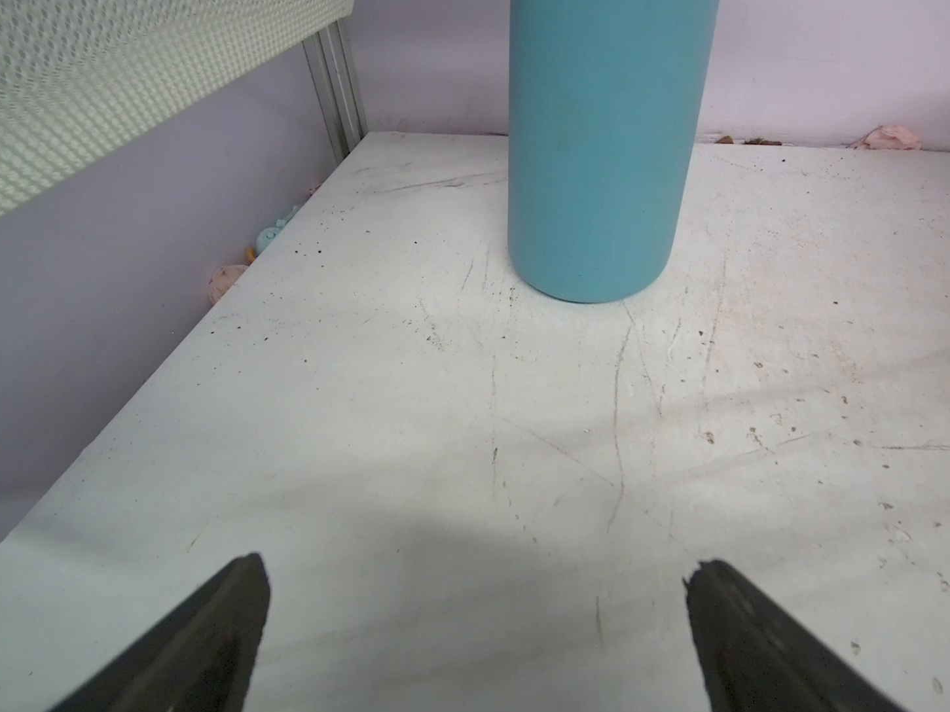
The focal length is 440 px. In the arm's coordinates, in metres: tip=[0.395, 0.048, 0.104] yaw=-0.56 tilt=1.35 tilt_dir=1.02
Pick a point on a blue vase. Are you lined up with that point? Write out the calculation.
Blue vase: at (614, 10)
Going straight down, the gripper lands at: (501, 696)
Gap right in the picture: about 0.056 m
Gap up in the picture: about 0.158 m
Picture right, in the arm's axes = (cos(yaw), sin(yaw)) = (cos(-0.56), sin(-0.56)) = (0.847, -0.531)
Picture up, in the arm's axes = (-sin(yaw), cos(yaw)) = (0.531, 0.847)
Move = gap right * picture right + gap up * picture up = 0.056 * (0.847, -0.531) + 0.158 * (0.531, 0.847) = (0.131, 0.104) m
New position = tip + move = (0.395, 0.048) + (0.131, 0.104) = (0.526, 0.152) m
Distance to move = sqrt(0.131^2 + 0.104^2) = 0.167 m
Lined up (within 0.02 m)? 0.167 >= 0.02, so no
